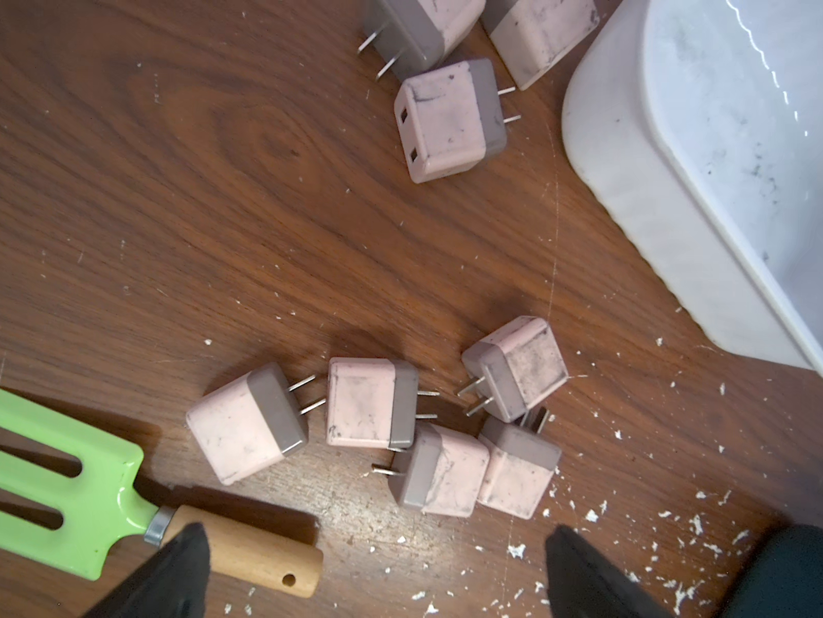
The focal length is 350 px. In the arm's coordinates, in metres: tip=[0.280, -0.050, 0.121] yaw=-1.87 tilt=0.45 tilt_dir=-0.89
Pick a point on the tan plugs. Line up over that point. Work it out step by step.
Tan plugs: at (376, 423)
Spot straight below the gripper: (331, 418)
Error right in the picture ≈ 0.023 m
Error up in the picture ≈ -0.003 m
Picture right, in the arm's axes = (cos(yaw), sin(yaw)) = (cos(-1.87), sin(-1.87)) = (-0.295, -0.956)
Picture up, in the arm's axes = (-sin(yaw), cos(yaw)) = (0.956, -0.295)
Move = error right · picture right + error up · picture up = 0.023 · (-0.295, -0.956) + (-0.003) · (0.956, -0.295) = (-0.010, -0.021) m
Goal = tip + move = (0.280, -0.050) + (-0.010, -0.021) = (0.270, -0.071) m
Distance to move = √((-0.010)² + (-0.021)²) = 0.023 m
Lined up before moving (within 0.02 m)? 0.023 ≥ 0.02, so no
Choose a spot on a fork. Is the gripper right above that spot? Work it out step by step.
Fork: at (39, 481)
Spot straight below the gripper: (331, 418)
Error right in the picture ≈ -0.135 m
Error up in the picture ≈ -0.024 m
Picture right, in the arm's axes = (cos(yaw), sin(yaw)) = (cos(-1.87), sin(-1.87)) = (-0.295, -0.956)
Picture up, in the arm's axes = (-sin(yaw), cos(yaw)) = (0.956, -0.295)
Move = error right · picture right + error up · picture up = -0.135 · (-0.295, -0.956) + (-0.024) · (0.956, -0.295) = (0.017, 0.136) m
Goal = tip + move = (0.280, -0.050) + (0.017, 0.136) = (0.297, 0.086) m
Distance to move = √(0.017² + 0.136²) = 0.137 m
Lined up (within 0.02 m)? 0.137 ≥ 0.02, so no
